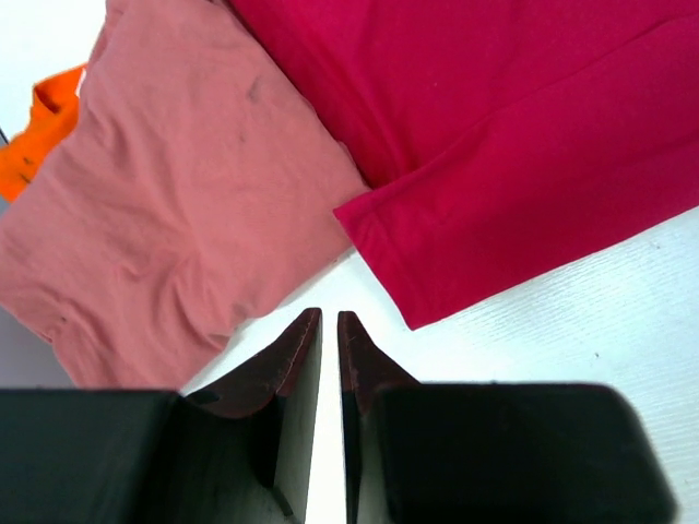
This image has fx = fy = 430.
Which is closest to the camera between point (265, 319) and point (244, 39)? Point (244, 39).
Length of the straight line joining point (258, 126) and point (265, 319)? 15.3 centimetres.
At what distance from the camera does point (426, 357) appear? 29.8 centimetres.
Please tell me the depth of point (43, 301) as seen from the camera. 33.6 centimetres.
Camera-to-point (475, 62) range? 23.9 centimetres.
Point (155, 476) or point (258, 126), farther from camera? Point (258, 126).
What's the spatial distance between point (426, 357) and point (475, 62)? 18.9 centimetres.
